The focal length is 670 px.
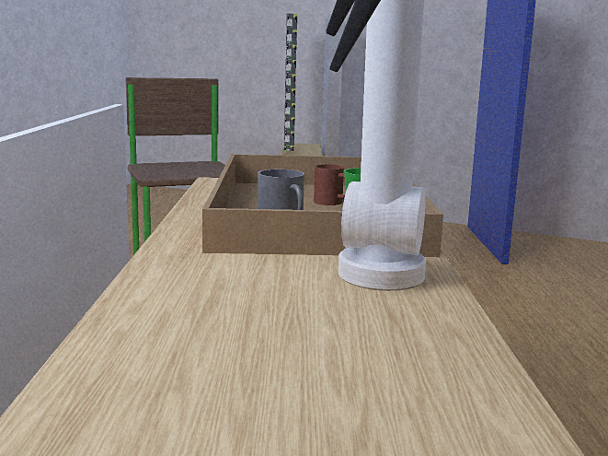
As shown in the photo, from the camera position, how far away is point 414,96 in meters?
0.925

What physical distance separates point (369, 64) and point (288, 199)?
397 millimetres

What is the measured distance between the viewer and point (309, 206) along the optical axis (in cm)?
145.6

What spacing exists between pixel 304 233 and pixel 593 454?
1.130 meters

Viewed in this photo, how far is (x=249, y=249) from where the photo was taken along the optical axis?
112.0 cm

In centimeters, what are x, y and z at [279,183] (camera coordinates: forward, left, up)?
(124.7, 4.6, 8.3)

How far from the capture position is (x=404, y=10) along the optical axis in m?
0.881

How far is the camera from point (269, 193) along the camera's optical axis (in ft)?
4.123

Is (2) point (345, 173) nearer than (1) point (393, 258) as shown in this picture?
No

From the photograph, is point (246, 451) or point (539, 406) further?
point (539, 406)

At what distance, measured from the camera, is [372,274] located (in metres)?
0.960

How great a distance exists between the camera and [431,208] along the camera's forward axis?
1.157 metres

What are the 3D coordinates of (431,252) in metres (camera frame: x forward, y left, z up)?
(1.130, -0.216, -0.042)

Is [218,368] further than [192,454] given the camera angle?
Yes

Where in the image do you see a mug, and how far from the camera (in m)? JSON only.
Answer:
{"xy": [281, 190], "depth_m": 1.250}

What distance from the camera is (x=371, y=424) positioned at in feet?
2.039

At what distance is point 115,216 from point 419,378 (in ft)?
3.799

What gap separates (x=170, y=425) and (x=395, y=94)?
0.529 metres
